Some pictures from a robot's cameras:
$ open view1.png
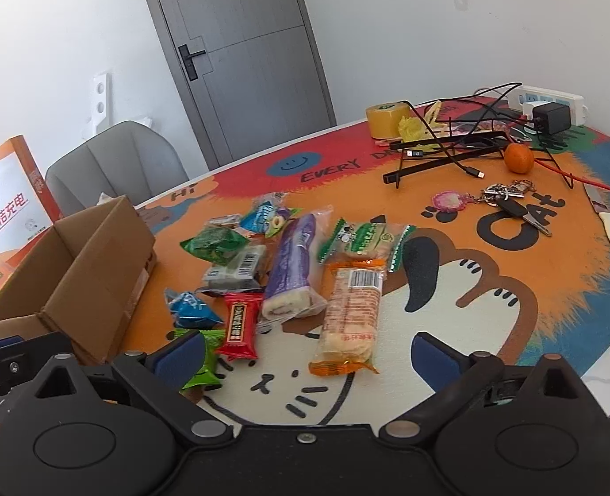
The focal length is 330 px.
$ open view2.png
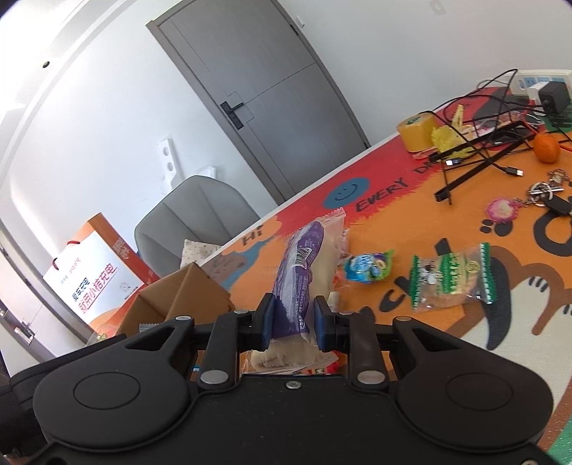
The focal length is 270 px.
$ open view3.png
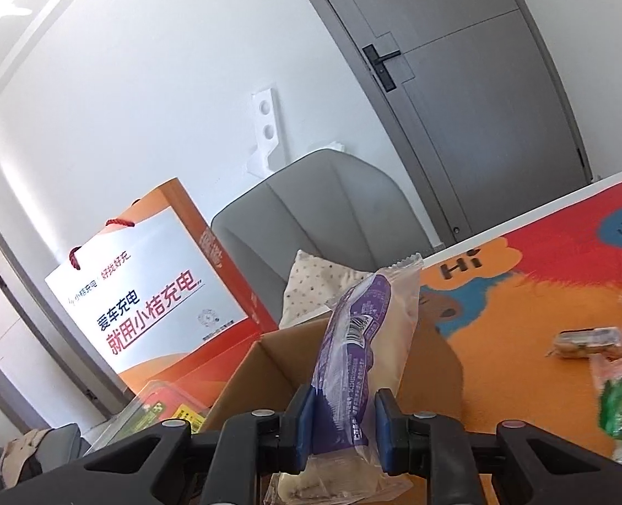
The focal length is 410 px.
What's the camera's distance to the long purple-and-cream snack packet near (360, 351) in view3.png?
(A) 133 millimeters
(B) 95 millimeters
A
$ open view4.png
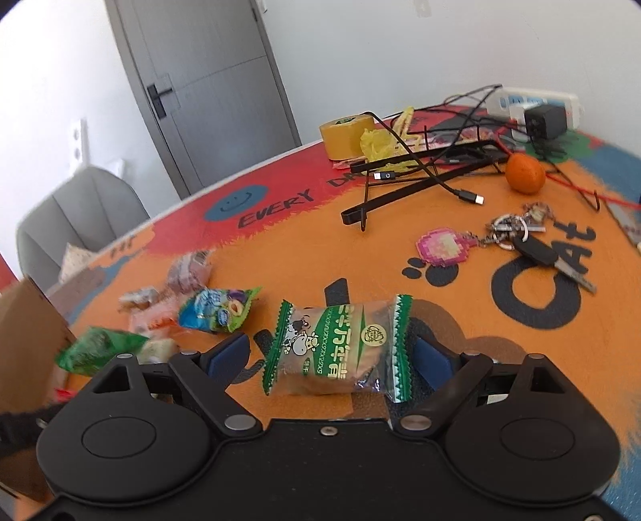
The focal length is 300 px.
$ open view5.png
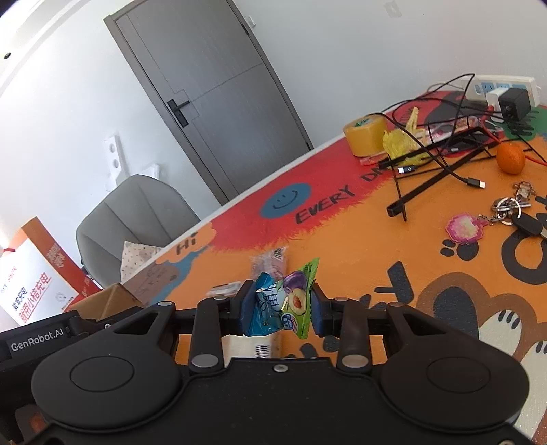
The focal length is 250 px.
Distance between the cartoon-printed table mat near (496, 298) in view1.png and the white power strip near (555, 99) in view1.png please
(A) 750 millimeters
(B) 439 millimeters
B
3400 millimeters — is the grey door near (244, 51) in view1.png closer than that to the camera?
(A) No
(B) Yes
B
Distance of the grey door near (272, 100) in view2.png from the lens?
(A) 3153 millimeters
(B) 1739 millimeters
B
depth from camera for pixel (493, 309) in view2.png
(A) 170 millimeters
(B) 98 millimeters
A
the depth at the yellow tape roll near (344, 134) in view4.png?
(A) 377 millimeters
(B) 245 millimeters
A
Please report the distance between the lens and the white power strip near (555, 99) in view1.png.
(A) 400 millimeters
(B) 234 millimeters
A
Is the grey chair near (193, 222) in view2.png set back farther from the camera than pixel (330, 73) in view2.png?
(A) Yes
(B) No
B
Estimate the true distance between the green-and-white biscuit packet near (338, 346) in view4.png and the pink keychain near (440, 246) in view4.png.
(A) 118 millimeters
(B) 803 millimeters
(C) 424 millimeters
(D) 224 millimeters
A
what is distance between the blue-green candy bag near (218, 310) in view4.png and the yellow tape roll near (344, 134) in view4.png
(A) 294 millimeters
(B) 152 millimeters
A
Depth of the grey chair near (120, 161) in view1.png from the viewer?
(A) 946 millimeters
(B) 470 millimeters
A
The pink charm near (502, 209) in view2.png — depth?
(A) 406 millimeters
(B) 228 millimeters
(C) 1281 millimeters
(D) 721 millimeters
B
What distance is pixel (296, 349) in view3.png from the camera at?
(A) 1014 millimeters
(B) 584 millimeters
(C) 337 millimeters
C
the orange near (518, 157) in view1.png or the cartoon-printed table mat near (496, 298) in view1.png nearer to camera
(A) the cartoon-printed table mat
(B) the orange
A
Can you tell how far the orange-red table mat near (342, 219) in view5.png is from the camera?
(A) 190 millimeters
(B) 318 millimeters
B
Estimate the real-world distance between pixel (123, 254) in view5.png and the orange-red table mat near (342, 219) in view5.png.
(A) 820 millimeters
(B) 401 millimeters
A
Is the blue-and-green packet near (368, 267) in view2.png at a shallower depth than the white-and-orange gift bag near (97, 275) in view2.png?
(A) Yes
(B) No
A
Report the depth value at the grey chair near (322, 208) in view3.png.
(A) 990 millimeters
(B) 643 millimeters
A
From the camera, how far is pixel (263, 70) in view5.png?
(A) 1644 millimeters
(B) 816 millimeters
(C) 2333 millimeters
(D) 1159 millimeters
A
